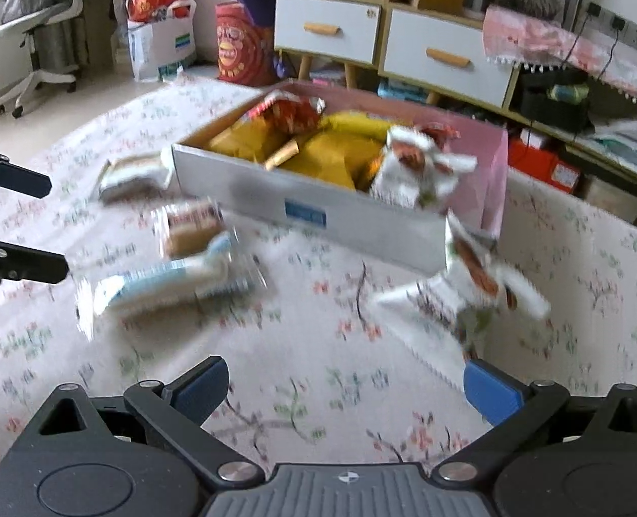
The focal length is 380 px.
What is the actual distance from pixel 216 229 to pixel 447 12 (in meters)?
0.961

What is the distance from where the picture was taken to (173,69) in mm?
1502

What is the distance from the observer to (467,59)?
845mm

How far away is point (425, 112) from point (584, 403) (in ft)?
1.152

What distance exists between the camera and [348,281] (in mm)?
240

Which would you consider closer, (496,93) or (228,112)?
(228,112)

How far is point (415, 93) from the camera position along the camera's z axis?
3.394 feet

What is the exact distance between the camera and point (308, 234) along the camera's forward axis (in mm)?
270

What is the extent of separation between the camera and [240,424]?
0.169m

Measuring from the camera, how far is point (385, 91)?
1084 mm

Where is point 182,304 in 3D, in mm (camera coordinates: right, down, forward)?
(-84, 28, 221)

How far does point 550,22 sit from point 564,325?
111.7cm

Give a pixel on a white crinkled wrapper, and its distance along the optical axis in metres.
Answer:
[465,284], 0.175 metres

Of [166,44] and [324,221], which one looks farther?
[166,44]

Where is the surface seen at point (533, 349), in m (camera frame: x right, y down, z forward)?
(0.136, 0.058, 0.207)

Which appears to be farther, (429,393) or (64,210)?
(64,210)

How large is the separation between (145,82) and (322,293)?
1759 mm

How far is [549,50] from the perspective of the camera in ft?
2.316
